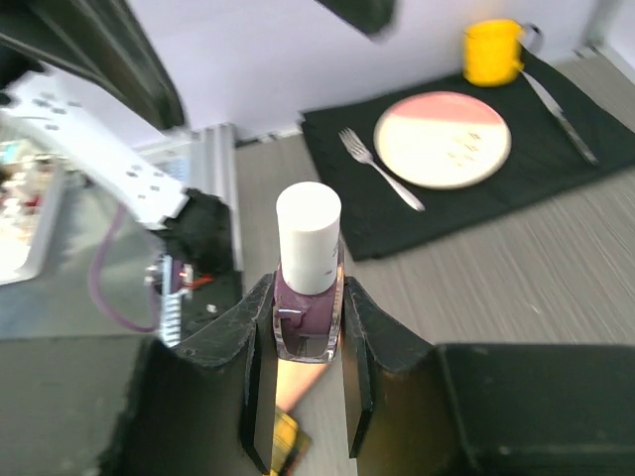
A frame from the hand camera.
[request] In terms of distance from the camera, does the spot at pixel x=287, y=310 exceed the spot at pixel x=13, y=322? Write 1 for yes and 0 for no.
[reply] 0
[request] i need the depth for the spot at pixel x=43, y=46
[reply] 11.2 centimeters
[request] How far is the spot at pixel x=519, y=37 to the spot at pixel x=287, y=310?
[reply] 74.2 centimeters
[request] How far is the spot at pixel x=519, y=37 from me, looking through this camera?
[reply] 65.7 centimeters
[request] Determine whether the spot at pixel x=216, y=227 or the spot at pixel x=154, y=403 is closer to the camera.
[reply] the spot at pixel x=154, y=403
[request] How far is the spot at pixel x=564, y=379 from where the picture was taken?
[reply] 3.2 centimeters
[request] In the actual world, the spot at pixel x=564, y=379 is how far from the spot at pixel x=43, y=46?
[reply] 14.5 centimeters
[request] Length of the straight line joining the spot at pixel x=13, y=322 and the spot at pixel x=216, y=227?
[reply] 39.8 centimeters
